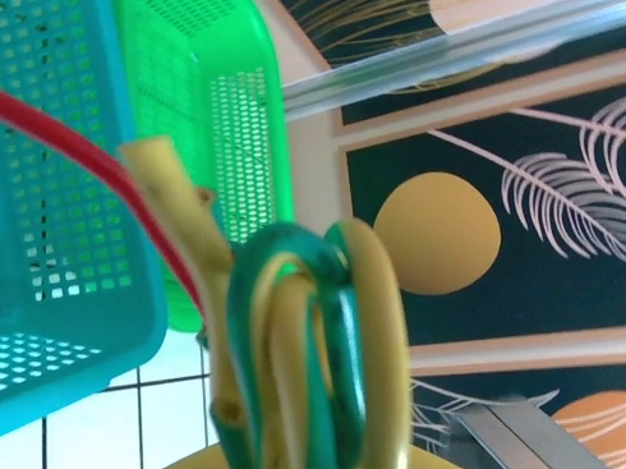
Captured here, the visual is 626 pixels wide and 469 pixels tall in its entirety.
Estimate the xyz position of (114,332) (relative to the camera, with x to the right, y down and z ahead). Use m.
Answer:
(-0.128, 0.064, 0.320)

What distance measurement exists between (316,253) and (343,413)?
17 mm

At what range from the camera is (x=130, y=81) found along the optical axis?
371 mm

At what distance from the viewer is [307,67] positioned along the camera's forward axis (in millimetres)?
781

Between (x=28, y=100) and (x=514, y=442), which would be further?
(x=28, y=100)

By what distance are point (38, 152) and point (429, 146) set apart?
0.549m

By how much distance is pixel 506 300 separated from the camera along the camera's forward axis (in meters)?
0.676

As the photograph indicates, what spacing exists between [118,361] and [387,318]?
11.19 inches

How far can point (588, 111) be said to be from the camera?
26.54 inches

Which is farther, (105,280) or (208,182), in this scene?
(208,182)

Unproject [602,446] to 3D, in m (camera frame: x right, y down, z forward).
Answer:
(0.352, 0.257, 0.599)

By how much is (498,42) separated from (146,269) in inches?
23.99

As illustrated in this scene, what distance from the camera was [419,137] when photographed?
76.3cm

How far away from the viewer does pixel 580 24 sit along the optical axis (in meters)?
0.682

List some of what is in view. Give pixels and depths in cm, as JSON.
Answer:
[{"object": "shiny perforated plastic teal basket", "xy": [0, 212], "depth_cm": 34.7}]

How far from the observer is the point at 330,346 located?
0.052 meters

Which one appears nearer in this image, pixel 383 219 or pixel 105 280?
pixel 105 280

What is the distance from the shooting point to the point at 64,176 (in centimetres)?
34.3
